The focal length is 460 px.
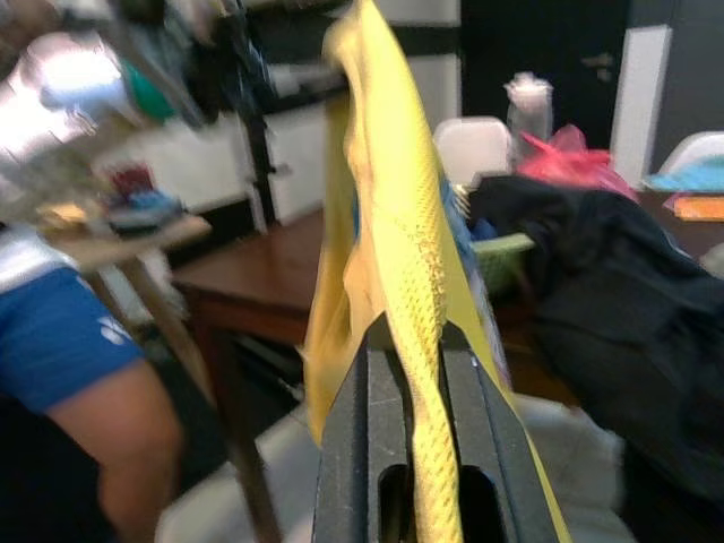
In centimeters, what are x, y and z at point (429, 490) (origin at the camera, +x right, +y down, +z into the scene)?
(1.0, 3.3, 6.4)

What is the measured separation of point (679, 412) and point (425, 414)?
1.350ft

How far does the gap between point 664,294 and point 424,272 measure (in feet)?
1.466

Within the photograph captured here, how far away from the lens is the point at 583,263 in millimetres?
492

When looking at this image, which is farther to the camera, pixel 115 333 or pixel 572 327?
pixel 115 333

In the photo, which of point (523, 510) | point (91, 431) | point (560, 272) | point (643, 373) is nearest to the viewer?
point (523, 510)

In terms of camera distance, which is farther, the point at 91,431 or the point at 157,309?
the point at 157,309

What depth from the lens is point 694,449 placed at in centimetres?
37.4

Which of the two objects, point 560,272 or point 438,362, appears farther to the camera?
point 560,272

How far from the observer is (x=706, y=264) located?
0.512 m

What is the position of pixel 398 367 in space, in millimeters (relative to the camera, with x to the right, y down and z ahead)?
(6, 18, 77)

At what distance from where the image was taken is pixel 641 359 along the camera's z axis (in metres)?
0.401

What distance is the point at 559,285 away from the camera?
0.505 meters

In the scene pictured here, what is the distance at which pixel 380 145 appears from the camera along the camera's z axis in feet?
0.354

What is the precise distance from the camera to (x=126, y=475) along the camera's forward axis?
2.223 ft

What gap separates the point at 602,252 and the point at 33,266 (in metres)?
0.739

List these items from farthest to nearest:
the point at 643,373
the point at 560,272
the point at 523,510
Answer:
the point at 560,272, the point at 643,373, the point at 523,510

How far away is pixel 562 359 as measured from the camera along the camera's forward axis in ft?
1.424

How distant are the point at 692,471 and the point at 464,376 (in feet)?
1.384

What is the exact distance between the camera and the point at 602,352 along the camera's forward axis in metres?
0.419

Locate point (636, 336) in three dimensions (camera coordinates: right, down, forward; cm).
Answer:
(25.2, 6.9, 41.3)

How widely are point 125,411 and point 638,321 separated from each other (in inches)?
26.09

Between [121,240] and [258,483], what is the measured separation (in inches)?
21.93
